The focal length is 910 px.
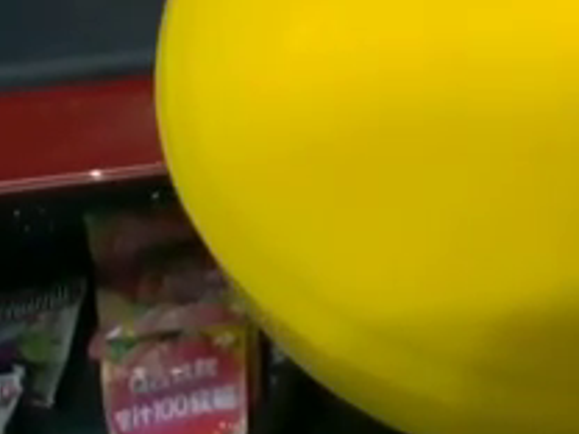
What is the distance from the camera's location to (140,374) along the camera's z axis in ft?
2.43

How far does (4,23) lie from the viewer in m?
0.42

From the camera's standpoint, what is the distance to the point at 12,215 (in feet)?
2.98

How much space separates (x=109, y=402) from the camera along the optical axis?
29.07 inches

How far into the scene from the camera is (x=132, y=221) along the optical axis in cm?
86.0
